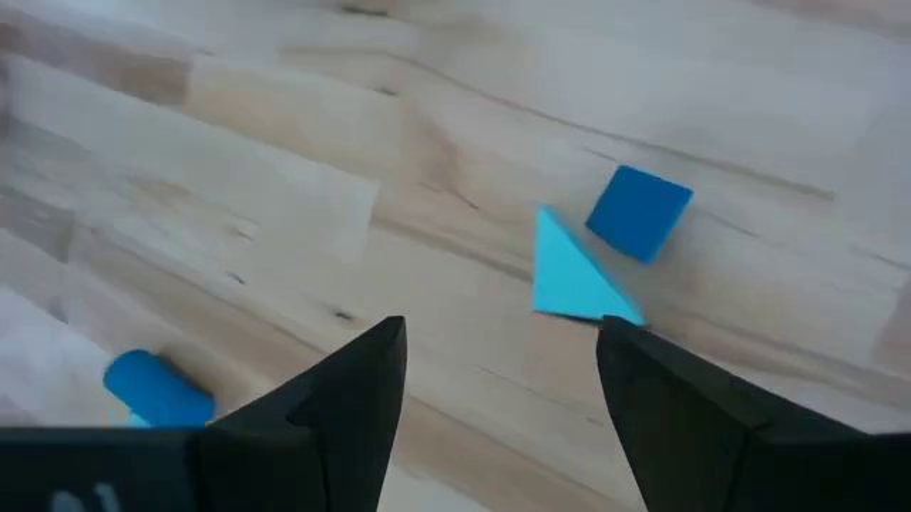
I need to know whether the light teal block at <574, 290> is less than 3 cm from the hand's fingertips.
=> No.
